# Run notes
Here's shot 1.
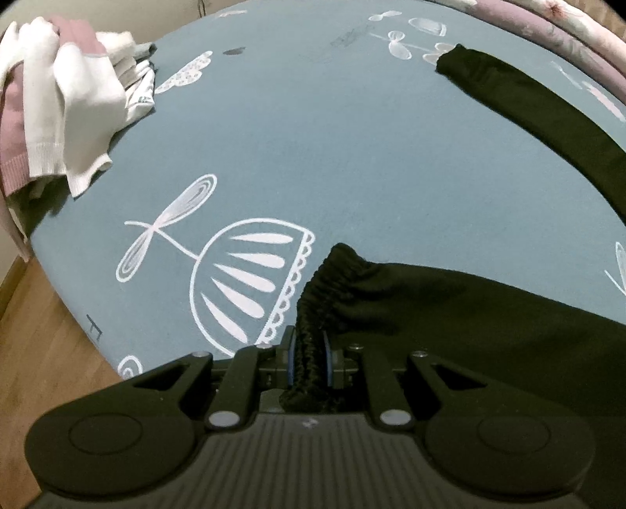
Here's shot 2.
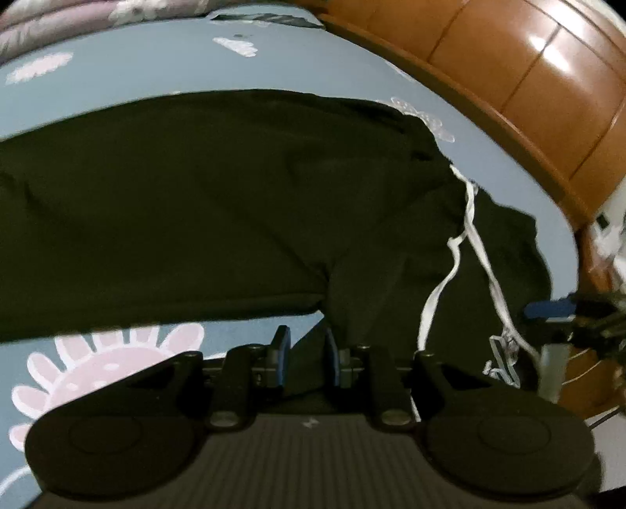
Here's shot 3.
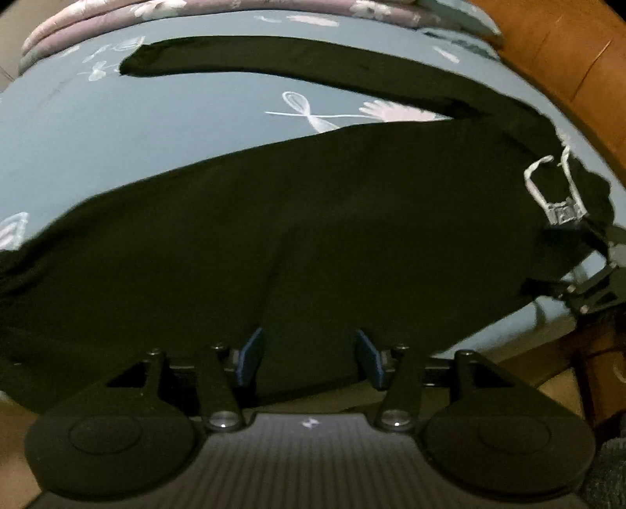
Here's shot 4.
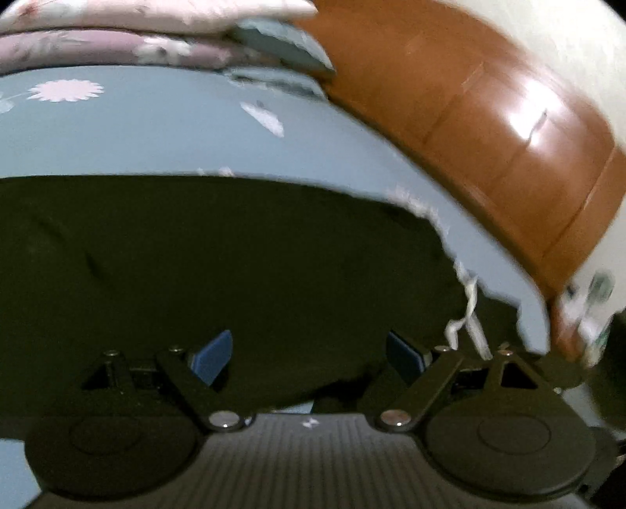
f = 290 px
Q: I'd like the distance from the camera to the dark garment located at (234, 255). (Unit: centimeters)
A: 23.5
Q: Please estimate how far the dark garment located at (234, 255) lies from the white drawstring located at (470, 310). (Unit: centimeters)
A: 29.9
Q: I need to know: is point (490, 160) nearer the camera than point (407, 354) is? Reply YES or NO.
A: NO
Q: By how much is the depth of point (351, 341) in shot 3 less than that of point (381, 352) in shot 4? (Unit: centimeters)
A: 5.9
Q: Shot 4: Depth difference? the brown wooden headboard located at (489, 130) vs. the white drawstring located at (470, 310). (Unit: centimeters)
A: 36.5
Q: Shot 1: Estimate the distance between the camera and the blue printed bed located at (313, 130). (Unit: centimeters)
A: 26.0
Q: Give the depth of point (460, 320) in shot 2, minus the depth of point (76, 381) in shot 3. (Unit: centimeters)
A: 8.5
